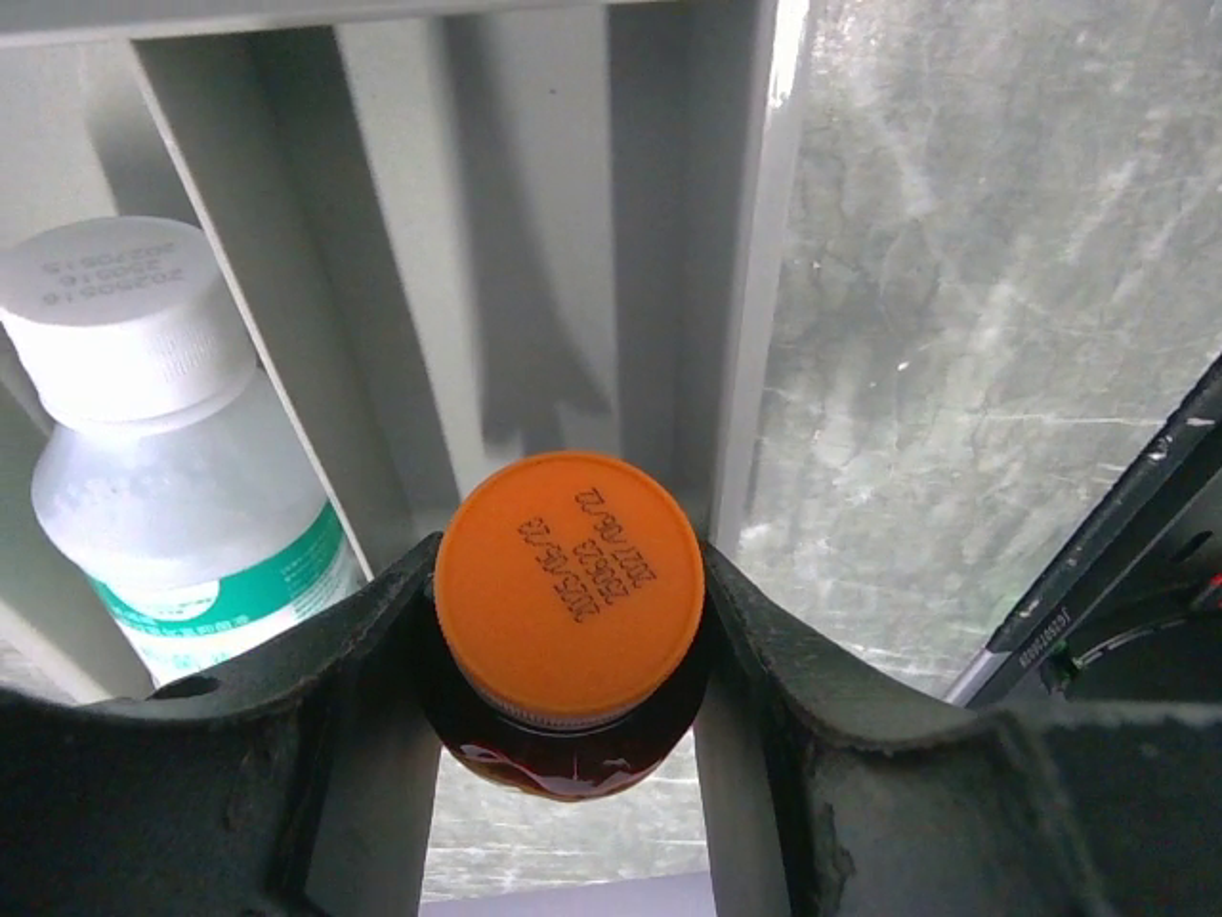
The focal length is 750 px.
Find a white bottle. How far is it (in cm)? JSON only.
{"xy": [176, 482], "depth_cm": 11.3}
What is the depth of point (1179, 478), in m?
0.204
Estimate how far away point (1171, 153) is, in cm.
13.6
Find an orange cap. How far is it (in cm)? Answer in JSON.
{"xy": [569, 574], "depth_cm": 10.4}
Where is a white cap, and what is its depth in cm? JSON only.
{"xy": [121, 316], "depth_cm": 9.6}
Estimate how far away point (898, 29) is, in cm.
11.5
